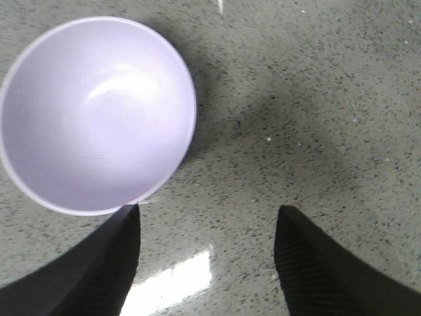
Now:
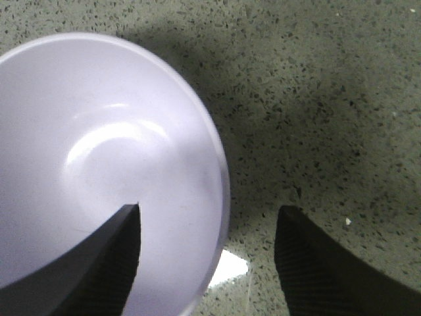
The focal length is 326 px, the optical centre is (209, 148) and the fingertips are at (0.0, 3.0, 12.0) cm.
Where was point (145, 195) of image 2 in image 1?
[136, 125]
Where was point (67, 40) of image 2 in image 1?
[99, 20]
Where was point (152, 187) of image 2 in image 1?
[142, 120]
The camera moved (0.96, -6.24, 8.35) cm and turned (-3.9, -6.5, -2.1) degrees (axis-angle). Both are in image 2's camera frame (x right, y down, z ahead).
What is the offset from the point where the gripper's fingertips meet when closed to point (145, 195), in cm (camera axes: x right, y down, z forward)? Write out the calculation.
Match in image 1: (136, 125)
Lens distortion: small
Without the rotation = (136, 125) rotated by (3.9, 6.5, 2.1) degrees = (175, 101)
Shift in y = 101 - 195 = -94 px
Pixels from centre = 101 - 148 = -47 px
Depth = (focal length * move down - pixels from centre * move ahead) / shift = (326 * (-6.24) - (-47) * 8.35) / (-94) = (-2034.24 - (-392.45)) / (-94) = -1641.79 / (-94) = 17.5 cm
Right of the camera = (x - centre x) * depth / focal length = (145 - 209) * 17.5 / 326 = -3.4 cm
Down from the camera = (y - centre y) * depth / focal length = (195 - 148) * 17.5 / 326 = 2.5 cm
Offset = (right, down, depth) - fingertips = (-3.4, 2.5, 17.5) - (0.0, 3.0, 12.0) = (-3.4, -0.5, 5.5) cm
Would closing now pinch that exact spot? no
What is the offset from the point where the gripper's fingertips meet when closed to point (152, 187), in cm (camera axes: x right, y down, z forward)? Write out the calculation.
Match in image 1: (142, 120)
Lens distortion: small
Without the rotation = (142, 120) rotated by (3.9, 6.5, 2.1) degrees = (181, 96)
Shift in y = 96 - 187 = -91 px
Pixels from centre = 96 - 148 = -52 px
Depth = (focal length * move down - pixels from centre * move ahead) / shift = (326 * (-6.24) - (-52) * 8.35) / (-91) = (-2034.24 - (-434.2)) / (-91) = -1600.04 / (-91) = 17.6 cm
Right of the camera = (x - centre x) * depth / focal length = (152 - 209) * 17.6 / 326 = -3.1 cm
Down from the camera = (y - centre y) * depth / focal length = (187 - 148) * 17.6 / 326 = 2.1 cm
Offset = (right, down, depth) - fingertips = (-3.1, 2.1, 17.6) - (0.0, 3.0, 12.0) = (-3.1, -0.9, 5.6) cm
Would closing now pinch that exact spot? no
